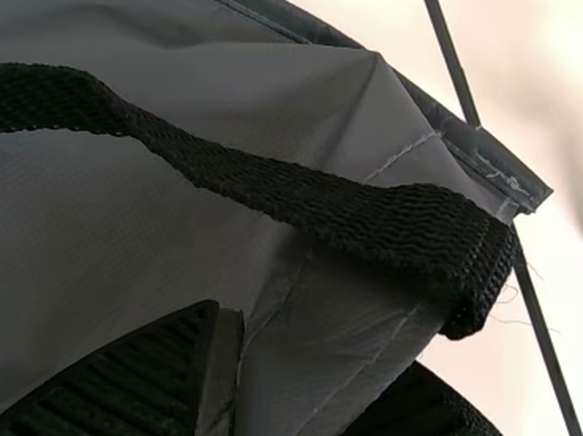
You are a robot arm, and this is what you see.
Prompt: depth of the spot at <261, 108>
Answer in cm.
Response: 32.1 cm

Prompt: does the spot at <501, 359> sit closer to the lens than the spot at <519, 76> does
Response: Yep

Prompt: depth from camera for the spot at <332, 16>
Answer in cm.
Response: 47.3 cm

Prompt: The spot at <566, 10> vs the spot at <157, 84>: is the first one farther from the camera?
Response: Yep

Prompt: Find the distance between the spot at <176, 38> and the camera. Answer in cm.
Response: 32.5 cm

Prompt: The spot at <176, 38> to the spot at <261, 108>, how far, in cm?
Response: 5.7 cm

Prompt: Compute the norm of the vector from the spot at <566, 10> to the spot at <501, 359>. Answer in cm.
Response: 39.7 cm

